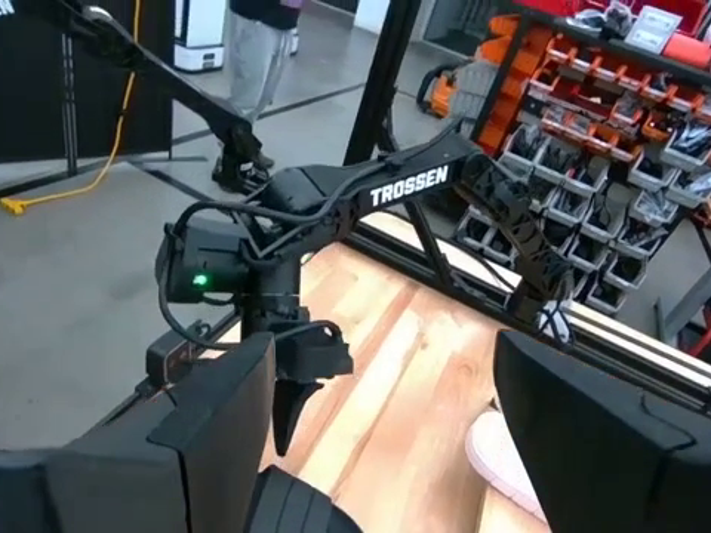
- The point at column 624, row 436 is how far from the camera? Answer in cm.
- Approx. 6.5 centimetres.
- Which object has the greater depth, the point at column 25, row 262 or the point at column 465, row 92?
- The point at column 465, row 92.
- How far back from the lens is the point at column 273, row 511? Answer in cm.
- Approx. 40.5 centimetres.
